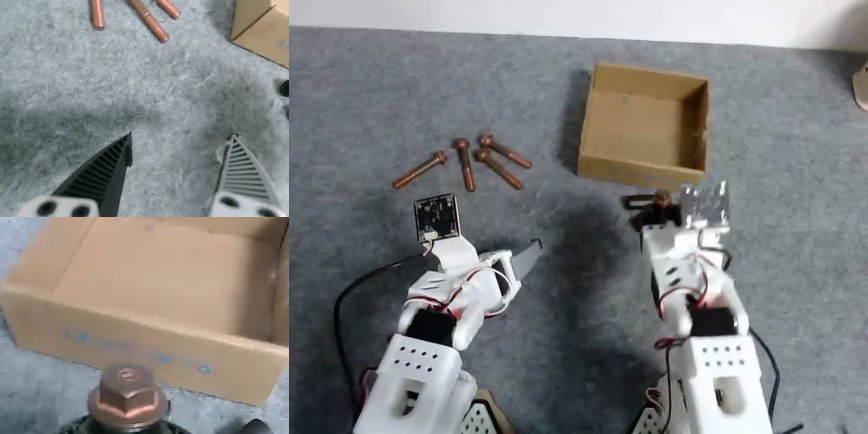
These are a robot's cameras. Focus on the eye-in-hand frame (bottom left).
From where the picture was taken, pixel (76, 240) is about 31.3 centimetres away.
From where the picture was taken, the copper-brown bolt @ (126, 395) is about 10.6 centimetres away.
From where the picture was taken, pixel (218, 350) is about 19.9 centimetres away.
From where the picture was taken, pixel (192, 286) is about 29.4 centimetres away.
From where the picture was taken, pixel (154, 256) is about 31.5 centimetres away.
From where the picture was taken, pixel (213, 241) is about 32.8 centimetres away.
